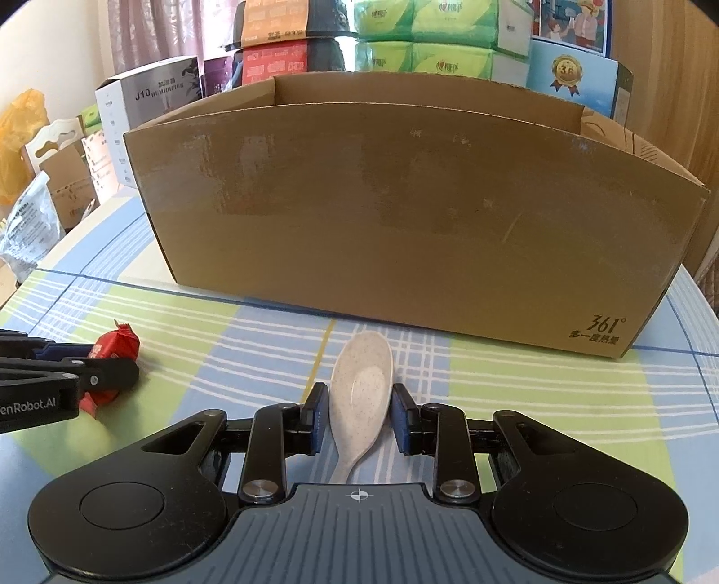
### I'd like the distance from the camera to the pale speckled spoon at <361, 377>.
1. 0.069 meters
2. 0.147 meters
2

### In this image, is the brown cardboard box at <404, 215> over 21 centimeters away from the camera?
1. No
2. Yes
1

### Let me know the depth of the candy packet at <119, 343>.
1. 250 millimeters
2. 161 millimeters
2

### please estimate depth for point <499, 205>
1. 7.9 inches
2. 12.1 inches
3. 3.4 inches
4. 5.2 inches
4

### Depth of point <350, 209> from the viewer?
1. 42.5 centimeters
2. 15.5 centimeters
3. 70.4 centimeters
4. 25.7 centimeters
2

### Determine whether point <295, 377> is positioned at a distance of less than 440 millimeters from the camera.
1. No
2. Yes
2

